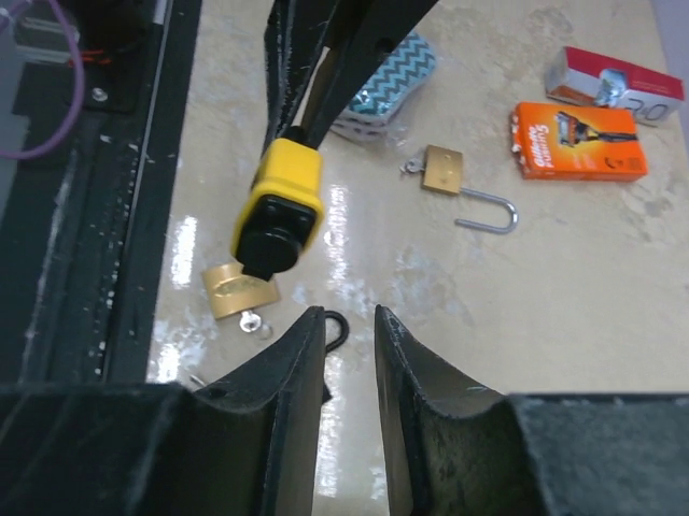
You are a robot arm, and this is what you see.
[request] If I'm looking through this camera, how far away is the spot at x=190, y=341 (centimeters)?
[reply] The spot at x=190, y=341 sits about 41 centimeters away.
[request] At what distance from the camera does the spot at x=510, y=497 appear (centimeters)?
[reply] Roughly 3 centimeters.
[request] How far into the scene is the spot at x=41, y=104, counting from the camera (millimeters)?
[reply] Somewhere near 443 millimeters.
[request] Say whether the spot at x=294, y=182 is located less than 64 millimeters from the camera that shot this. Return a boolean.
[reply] False
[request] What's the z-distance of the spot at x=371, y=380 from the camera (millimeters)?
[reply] Its depth is about 437 millimeters.
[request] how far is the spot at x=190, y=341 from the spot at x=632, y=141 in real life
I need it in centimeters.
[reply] Just about 61 centimeters.
